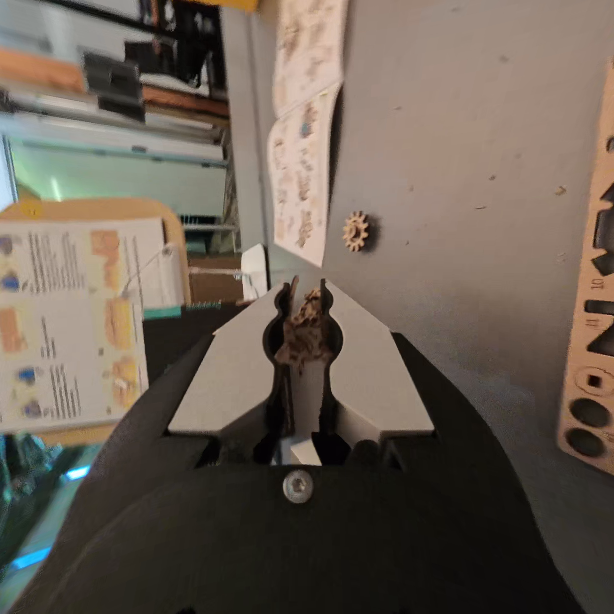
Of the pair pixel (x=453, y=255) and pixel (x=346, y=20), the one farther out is pixel (x=346, y=20).
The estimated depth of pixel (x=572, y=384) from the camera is 9.8 cm.
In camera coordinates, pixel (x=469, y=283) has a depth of 13.1 cm.
